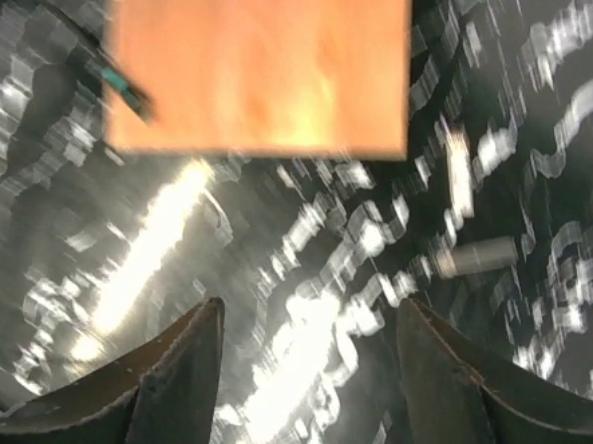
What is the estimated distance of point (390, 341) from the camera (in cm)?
38.9

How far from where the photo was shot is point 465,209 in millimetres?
382

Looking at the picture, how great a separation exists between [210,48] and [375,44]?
12.1cm

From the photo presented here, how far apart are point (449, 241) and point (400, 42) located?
0.15 m

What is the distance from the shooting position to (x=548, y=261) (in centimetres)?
37.5

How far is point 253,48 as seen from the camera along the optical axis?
39.0cm

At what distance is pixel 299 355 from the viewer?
0.40m

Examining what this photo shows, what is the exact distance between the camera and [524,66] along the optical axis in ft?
1.24

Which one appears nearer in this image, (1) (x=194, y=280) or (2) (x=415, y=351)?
(2) (x=415, y=351)

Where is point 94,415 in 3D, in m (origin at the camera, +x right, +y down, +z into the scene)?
(-0.027, 0.026, 0.069)

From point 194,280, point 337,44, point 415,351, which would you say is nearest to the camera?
point 415,351

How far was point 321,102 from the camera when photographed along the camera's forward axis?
384mm

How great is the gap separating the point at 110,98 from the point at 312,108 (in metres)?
0.15

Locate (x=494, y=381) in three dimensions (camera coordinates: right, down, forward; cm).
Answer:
(3.2, 2.6, 8.3)

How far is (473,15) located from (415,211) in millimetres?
150

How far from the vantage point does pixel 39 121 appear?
16.69 inches

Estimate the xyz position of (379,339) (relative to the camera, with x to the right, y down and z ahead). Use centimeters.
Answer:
(6.3, 8.8, 39.0)

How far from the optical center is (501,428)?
6.7 cm

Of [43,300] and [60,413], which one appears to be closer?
[60,413]

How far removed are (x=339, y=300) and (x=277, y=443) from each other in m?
0.12

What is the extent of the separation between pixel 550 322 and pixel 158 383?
358mm

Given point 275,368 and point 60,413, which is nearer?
point 60,413

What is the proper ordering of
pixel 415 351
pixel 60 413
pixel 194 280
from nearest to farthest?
pixel 60 413 < pixel 415 351 < pixel 194 280
